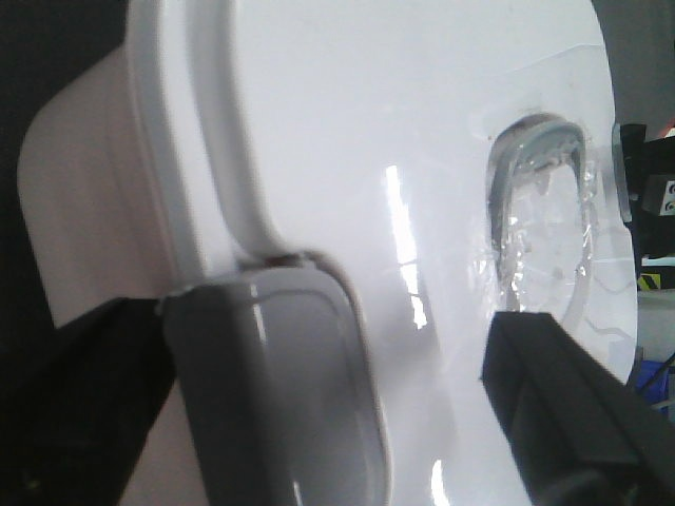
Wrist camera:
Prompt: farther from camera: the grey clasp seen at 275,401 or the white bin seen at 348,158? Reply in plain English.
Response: Comparing the white bin seen at 348,158 and the grey clasp seen at 275,401, the more distant object is the white bin.

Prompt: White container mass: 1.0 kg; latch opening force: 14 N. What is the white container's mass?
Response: The white container's mass is 1.0 kg.

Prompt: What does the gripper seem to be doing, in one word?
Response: Grasping

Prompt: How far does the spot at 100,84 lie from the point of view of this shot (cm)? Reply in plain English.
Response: The photo places the spot at 100,84 at a depth of 11.0cm.

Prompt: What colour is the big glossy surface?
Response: The big glossy surface is white.

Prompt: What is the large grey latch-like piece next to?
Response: It is next to the raised rim of the white container.

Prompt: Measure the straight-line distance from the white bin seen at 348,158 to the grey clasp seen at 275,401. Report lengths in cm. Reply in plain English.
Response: The vector from the white bin seen at 348,158 to the grey clasp seen at 275,401 has a length of 5.4cm.

